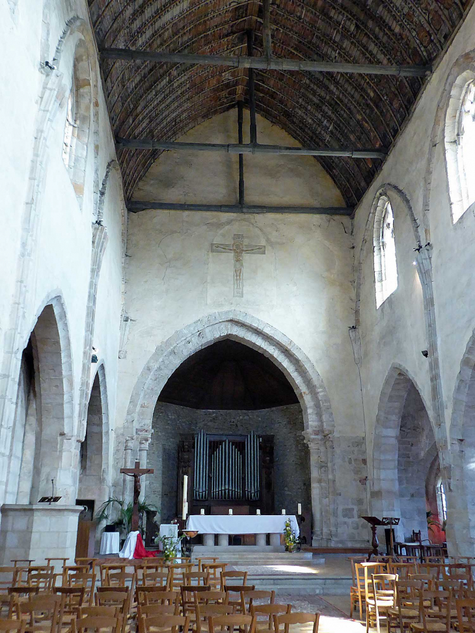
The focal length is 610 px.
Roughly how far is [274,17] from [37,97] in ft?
26.7

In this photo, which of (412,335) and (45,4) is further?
(412,335)

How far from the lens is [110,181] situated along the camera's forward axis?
13.5 meters

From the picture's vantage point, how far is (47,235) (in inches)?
330

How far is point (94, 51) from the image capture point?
10.8 metres

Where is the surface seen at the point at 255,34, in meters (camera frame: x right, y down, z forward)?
(0.44, -6.89, 15.00)

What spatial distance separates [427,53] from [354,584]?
31.1 feet

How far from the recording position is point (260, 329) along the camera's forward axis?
1603 centimetres

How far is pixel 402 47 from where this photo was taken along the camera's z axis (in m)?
12.0

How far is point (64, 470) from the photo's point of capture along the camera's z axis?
10031 millimetres

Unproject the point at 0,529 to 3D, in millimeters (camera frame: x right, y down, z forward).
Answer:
(-3310, 2978, 8562)

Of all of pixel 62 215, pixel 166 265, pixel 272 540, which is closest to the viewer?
pixel 62 215

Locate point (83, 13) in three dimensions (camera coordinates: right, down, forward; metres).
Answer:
(-2.47, -4.87, 9.87)

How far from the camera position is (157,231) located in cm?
1672

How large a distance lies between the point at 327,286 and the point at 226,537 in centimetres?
700

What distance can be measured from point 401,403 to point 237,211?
6690 millimetres

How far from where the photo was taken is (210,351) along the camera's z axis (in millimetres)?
21266

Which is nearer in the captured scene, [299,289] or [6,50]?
[6,50]

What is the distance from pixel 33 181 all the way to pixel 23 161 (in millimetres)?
260

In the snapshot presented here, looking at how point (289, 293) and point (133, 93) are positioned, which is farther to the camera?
point (289, 293)

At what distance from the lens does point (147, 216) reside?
1683 centimetres

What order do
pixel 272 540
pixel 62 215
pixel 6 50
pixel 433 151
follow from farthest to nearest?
pixel 272 540 > pixel 433 151 > pixel 62 215 > pixel 6 50

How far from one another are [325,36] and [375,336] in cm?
691
